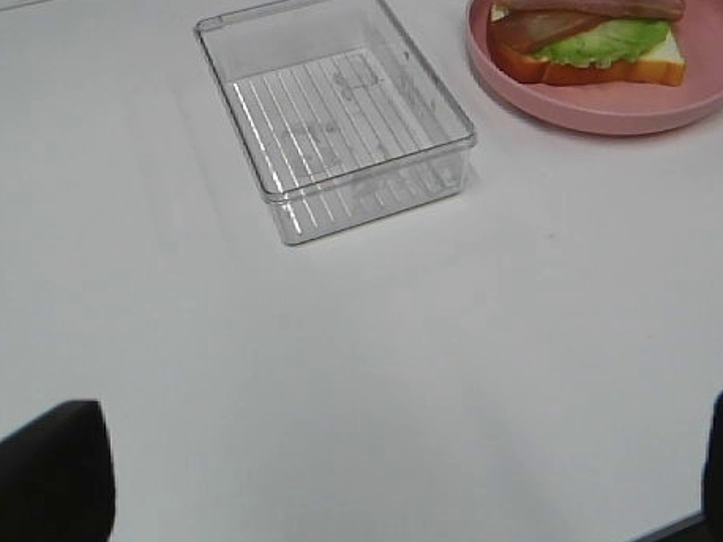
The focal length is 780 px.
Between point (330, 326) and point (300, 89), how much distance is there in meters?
0.214

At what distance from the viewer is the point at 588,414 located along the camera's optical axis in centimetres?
39.1

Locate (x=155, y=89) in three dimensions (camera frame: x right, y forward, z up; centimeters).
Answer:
(-15.1, 58.0, 13.3)

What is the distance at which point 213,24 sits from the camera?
1.791 feet

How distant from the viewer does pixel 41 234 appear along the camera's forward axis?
1.617ft

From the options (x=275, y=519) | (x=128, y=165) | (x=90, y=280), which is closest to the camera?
(x=275, y=519)

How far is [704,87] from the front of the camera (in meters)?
0.536

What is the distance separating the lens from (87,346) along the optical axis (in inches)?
17.24

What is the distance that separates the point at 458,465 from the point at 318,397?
8.1 cm

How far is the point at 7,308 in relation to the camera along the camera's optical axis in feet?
1.501

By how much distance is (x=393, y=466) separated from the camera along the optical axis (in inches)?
15.00

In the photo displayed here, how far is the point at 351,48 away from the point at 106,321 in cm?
28.3

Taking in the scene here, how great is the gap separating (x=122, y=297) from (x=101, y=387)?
59 millimetres

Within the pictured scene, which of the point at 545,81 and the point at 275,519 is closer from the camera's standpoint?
the point at 275,519

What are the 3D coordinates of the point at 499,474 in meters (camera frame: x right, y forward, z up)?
(0.066, 0.375, -0.098)

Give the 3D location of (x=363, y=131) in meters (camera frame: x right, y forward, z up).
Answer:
(0.002, 0.538, 0.097)

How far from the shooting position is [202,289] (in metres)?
0.459

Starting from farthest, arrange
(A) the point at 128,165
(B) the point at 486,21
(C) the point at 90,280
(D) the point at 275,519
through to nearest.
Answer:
(B) the point at 486,21 > (A) the point at 128,165 > (C) the point at 90,280 > (D) the point at 275,519

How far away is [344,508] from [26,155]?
1.097ft

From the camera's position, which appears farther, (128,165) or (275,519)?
(128,165)

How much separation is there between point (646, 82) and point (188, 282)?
346 mm

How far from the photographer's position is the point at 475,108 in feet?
1.797

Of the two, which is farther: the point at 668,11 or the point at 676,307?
the point at 668,11
